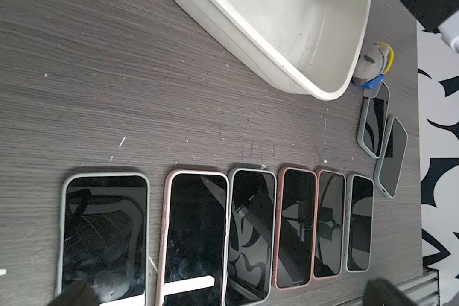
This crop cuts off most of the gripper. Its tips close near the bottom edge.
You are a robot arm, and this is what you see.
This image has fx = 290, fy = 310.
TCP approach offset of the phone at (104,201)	143 mm
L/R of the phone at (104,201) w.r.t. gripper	Left
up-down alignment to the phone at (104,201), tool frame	Down 77 mm
